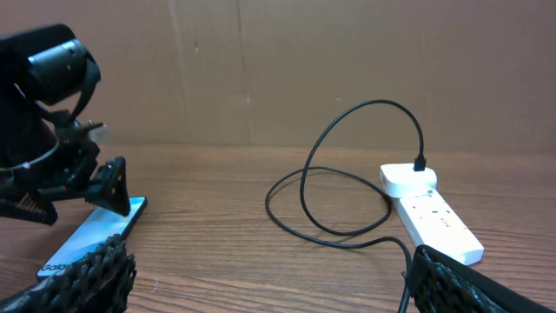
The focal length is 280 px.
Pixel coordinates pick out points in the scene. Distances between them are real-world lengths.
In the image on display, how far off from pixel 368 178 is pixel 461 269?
434mm

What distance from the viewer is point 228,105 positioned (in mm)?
628

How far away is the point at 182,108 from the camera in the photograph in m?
0.65

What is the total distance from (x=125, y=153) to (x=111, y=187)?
36.8 cm

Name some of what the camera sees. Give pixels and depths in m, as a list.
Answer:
- socket (438, 216): 0.350 m
- phone (87, 239): 0.372 m

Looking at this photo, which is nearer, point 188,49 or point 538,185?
point 538,185

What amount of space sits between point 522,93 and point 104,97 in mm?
884

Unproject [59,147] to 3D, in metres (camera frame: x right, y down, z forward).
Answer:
(-0.236, -0.008, 0.305)

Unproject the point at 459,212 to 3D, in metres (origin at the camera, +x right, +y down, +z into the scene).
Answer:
(0.261, 0.082, 0.397)

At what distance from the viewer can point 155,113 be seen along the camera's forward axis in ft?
2.20

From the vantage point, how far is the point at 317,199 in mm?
446

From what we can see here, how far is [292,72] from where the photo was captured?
1.879ft

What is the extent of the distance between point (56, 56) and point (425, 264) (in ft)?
1.13

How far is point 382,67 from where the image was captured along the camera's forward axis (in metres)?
0.54

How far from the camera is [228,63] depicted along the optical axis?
23.13 inches

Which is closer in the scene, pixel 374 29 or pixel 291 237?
pixel 291 237

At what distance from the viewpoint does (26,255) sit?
0.36 metres

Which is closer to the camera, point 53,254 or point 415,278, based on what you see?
point 415,278
